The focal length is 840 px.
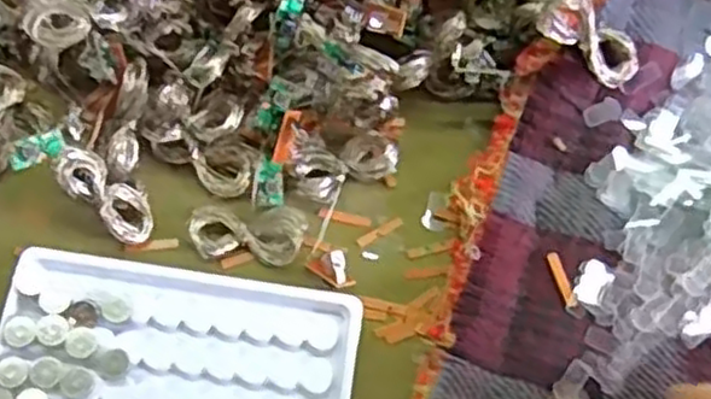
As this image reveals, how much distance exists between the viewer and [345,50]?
1.066 feet

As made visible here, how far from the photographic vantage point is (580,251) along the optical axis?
1.093ft

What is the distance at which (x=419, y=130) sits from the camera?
0.368 meters

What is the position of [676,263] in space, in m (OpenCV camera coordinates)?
(0.124, 0.025, 0.332)

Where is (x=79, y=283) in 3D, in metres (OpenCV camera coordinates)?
(-0.103, 0.032, 0.308)

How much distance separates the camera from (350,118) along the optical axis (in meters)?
0.355

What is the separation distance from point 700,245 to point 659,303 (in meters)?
0.029

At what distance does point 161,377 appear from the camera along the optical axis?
0.302m

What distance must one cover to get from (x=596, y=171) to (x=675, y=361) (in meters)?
0.079

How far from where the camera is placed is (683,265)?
0.331 m

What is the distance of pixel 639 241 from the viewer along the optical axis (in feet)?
1.094

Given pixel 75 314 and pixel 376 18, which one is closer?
pixel 75 314

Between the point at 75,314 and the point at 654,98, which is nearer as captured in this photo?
the point at 75,314

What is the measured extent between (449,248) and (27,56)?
19.4cm

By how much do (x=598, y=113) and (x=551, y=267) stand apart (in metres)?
0.067

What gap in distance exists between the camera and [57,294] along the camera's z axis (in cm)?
30.3

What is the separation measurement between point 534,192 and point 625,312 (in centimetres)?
5.8

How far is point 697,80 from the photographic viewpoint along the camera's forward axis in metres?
0.362

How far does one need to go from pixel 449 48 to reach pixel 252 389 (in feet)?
0.521

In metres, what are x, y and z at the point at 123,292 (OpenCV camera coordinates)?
(-0.087, 0.035, 0.312)

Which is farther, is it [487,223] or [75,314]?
[487,223]
